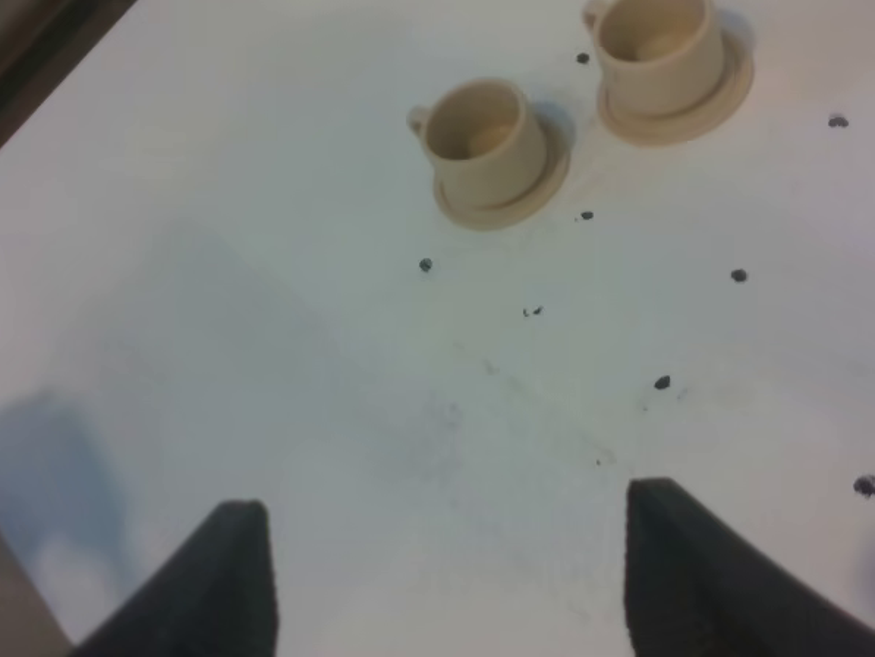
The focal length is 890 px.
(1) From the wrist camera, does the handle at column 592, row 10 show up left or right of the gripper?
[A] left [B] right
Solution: B
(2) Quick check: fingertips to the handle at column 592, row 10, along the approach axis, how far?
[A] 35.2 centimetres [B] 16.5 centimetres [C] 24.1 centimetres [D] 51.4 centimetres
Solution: A
